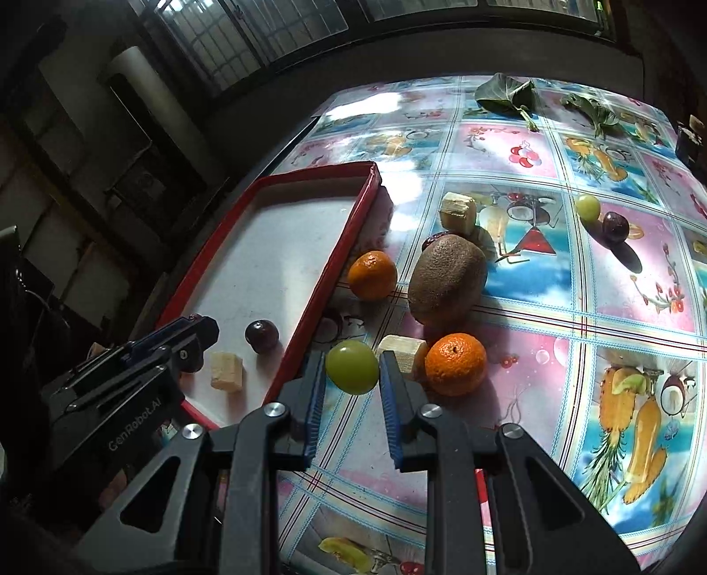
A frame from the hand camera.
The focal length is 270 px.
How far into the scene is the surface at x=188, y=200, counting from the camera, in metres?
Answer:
1.451 metres
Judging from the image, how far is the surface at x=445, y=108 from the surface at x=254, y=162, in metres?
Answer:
1.676 metres
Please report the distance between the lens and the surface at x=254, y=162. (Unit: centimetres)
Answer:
167.3 centimetres
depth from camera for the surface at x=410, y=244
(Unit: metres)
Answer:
0.223 metres
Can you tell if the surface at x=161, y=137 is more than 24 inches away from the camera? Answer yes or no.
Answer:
yes
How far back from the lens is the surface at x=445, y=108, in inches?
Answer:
13.7 inches
